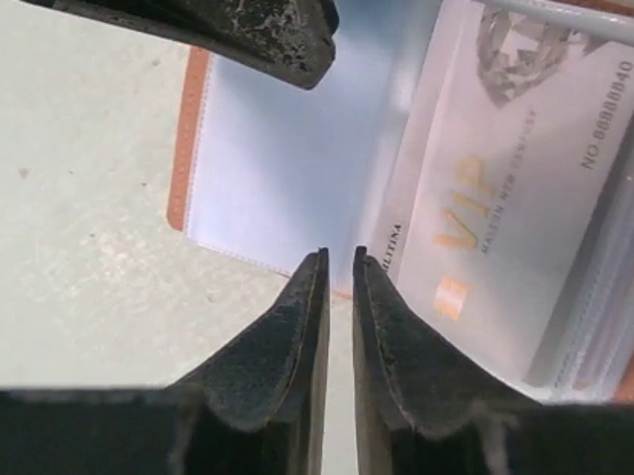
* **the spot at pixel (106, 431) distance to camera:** 33 mm
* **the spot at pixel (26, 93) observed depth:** 240 mm
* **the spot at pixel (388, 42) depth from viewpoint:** 176 mm
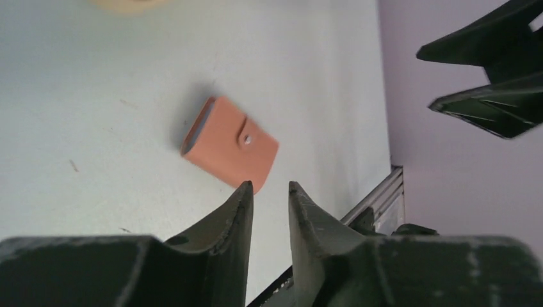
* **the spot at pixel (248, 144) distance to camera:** 306 mm
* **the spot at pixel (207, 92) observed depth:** 300 mm
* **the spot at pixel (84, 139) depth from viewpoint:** 219 mm
